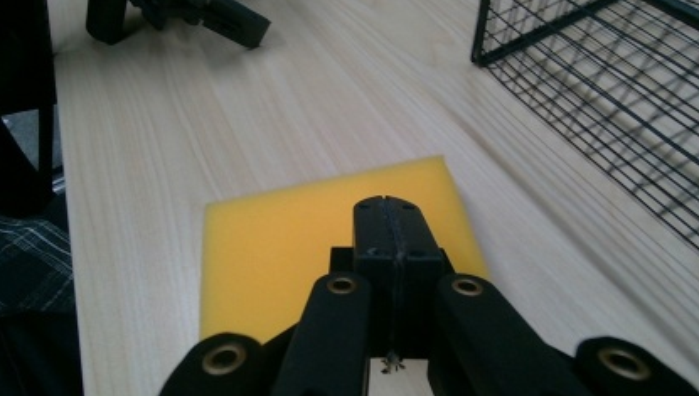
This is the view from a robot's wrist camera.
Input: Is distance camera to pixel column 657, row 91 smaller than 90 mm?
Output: nope
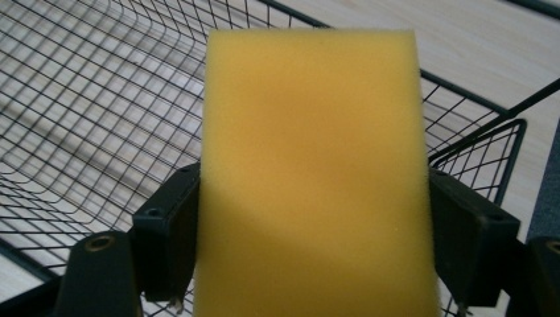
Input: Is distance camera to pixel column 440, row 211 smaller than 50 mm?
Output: nope
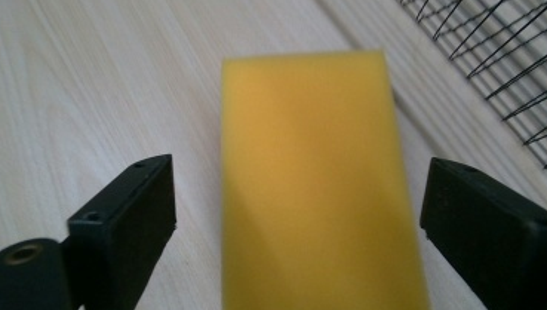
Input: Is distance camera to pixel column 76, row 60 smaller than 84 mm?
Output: nope
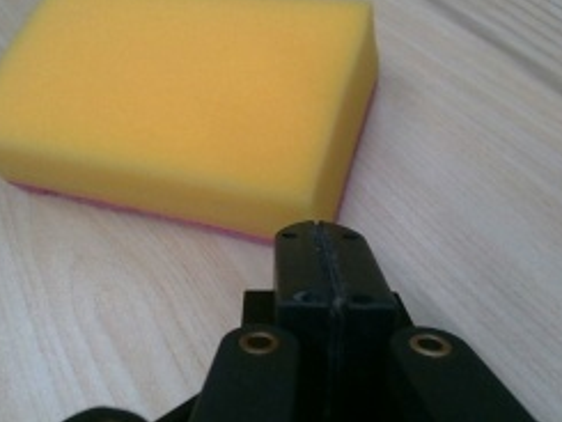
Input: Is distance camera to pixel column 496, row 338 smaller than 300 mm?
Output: yep
